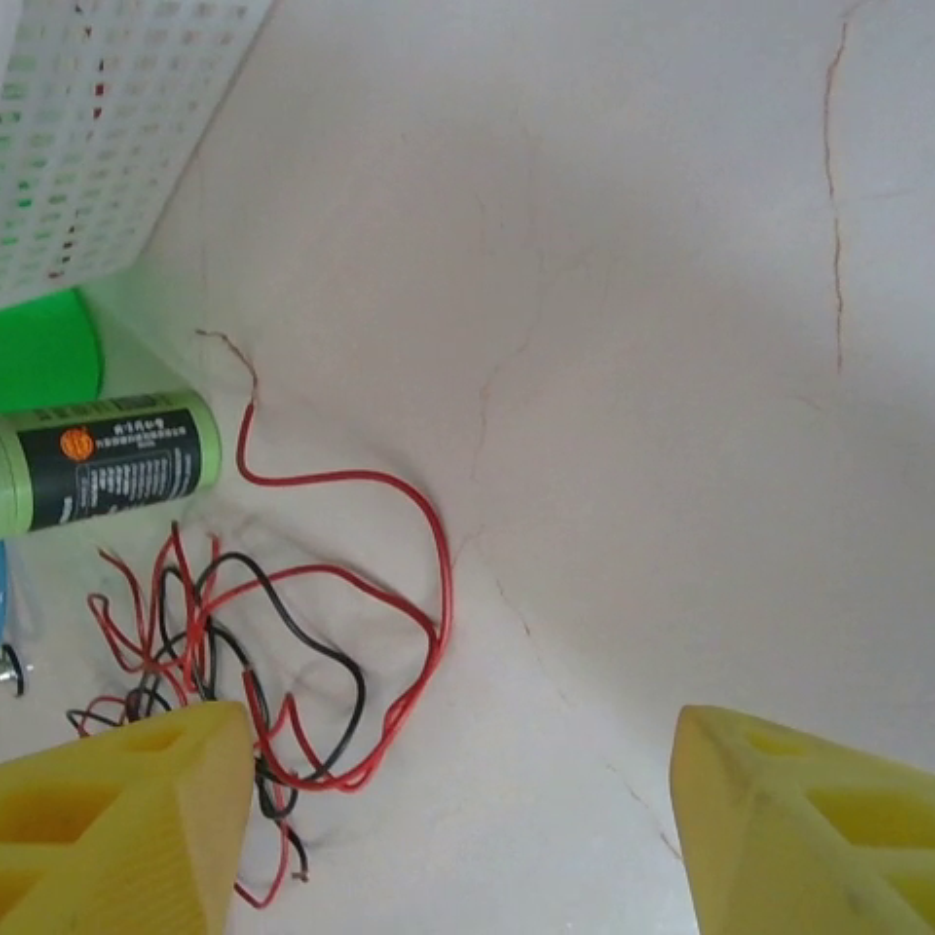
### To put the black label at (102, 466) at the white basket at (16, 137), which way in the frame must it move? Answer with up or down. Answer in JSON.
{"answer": "up"}

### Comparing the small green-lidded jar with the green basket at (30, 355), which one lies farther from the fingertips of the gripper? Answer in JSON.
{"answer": "green basket"}

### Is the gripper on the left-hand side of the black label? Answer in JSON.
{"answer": false}

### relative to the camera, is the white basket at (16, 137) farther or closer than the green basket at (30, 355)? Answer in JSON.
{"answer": "closer"}

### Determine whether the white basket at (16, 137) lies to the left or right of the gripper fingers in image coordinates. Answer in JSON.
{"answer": "left"}

